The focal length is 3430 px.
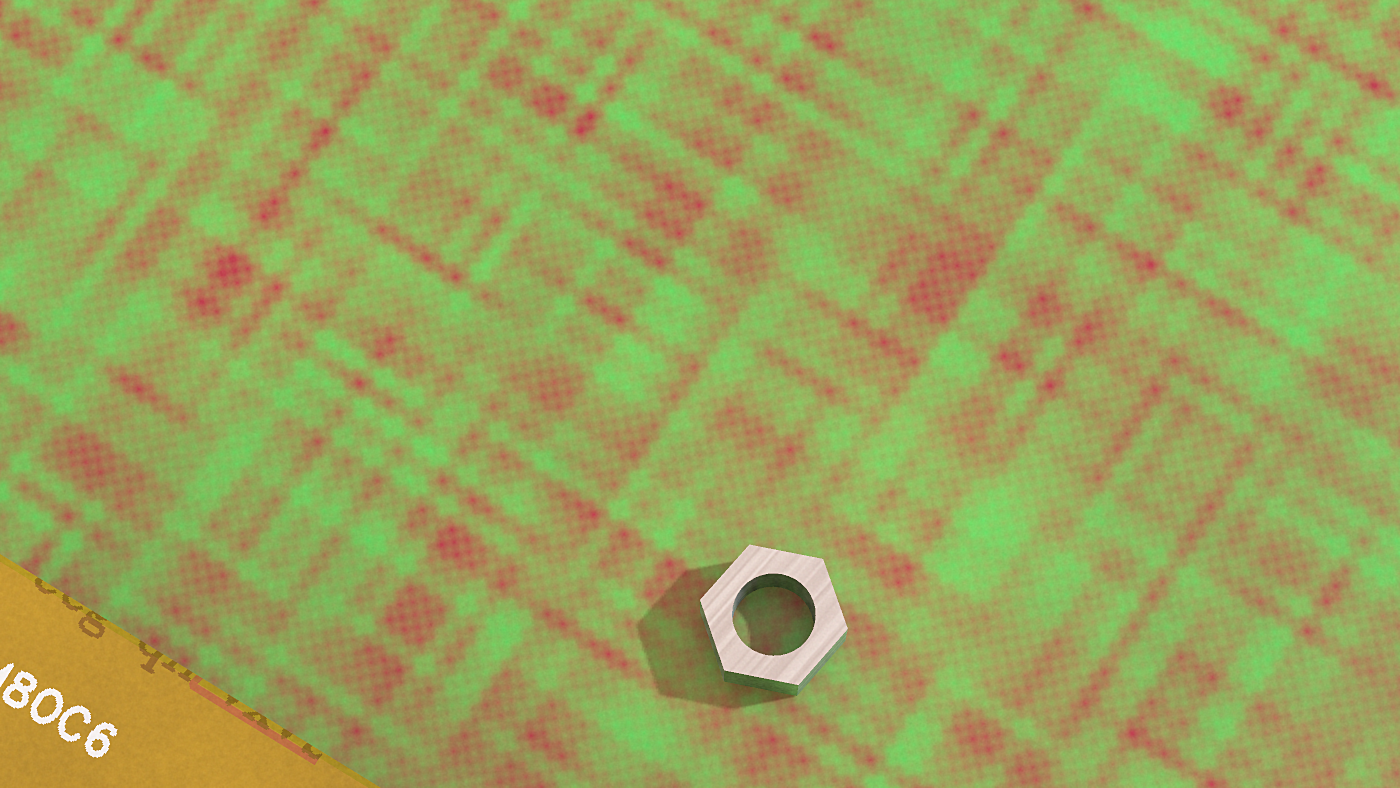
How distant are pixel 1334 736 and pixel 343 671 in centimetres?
12.4

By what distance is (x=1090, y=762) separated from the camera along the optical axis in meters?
0.42

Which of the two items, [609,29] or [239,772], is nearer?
[239,772]

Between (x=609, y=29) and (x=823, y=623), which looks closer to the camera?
(x=823, y=623)

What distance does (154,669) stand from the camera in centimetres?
39.2

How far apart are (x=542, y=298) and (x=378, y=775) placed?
0.212 ft

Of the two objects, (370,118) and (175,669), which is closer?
(175,669)

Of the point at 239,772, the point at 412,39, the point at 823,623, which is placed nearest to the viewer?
the point at 239,772

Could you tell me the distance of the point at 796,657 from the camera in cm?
42.0

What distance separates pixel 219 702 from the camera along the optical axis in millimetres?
391

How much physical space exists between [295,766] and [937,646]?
3.39 inches

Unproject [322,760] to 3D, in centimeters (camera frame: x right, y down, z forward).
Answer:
(-4.3, 4.2, 38.9)

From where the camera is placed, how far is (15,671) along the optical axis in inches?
15.42

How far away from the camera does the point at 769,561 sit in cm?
42.3

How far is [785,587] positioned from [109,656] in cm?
8.7

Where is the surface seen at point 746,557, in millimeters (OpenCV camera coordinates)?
(6, 20, 423)

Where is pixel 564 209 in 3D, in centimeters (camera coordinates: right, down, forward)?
(-1.8, -2.4, 44.3)

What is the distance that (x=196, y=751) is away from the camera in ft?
1.28

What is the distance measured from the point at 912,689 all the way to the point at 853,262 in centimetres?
5.6

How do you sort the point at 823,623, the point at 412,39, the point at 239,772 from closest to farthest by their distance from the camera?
the point at 239,772
the point at 823,623
the point at 412,39

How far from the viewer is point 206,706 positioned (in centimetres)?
39.1

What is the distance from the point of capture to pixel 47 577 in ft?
1.42
